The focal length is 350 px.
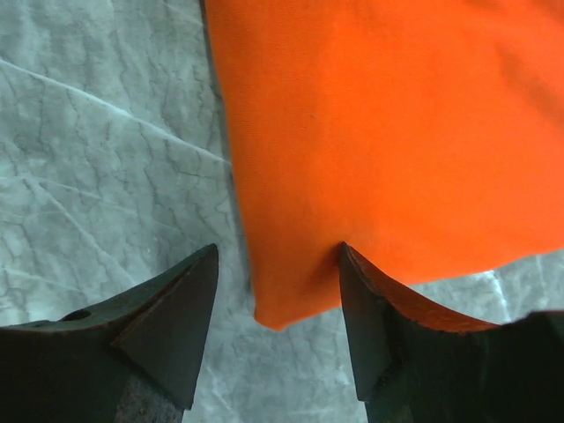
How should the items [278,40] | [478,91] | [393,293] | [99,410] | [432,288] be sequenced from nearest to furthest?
[99,410]
[393,293]
[278,40]
[478,91]
[432,288]

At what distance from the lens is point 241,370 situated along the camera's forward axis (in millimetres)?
181

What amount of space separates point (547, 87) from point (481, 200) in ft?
0.171

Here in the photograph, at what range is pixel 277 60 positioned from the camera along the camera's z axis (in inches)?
4.65

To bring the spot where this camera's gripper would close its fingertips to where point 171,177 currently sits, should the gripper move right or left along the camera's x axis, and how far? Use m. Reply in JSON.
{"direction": "left", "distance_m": 0.040}

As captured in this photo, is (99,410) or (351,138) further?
(351,138)

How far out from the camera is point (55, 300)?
14.1cm

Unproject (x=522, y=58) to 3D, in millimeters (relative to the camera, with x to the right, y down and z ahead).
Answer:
(92, -60, 135)

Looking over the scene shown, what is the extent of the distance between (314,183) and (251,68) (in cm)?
4.8

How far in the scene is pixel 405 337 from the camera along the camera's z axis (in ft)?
0.204

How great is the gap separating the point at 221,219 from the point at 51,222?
6.3 centimetres

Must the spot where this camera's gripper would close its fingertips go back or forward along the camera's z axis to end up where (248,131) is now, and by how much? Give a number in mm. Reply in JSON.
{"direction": "back", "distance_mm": 22}

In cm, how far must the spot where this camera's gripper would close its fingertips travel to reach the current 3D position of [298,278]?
1.5

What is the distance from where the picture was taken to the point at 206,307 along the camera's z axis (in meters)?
0.129

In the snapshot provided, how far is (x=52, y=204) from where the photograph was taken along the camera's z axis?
12.7 cm

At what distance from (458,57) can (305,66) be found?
61mm

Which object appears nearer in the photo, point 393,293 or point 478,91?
point 393,293

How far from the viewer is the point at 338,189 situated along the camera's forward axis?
0.140 metres

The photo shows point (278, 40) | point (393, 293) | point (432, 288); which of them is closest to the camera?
point (393, 293)

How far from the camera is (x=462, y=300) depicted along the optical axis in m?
0.205

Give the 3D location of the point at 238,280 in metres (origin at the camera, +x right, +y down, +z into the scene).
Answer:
(-0.023, 0.033, 0.160)

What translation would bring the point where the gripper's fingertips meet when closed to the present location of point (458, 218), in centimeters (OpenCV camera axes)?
(8.3, -1.4, 0.8)

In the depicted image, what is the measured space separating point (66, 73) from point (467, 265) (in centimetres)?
18.6

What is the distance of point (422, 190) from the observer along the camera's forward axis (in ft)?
0.488

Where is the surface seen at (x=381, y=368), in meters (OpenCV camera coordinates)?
(0.021, 0.036, 0.079)

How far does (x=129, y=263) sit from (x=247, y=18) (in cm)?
10.5

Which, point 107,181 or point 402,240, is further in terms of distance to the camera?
point 402,240
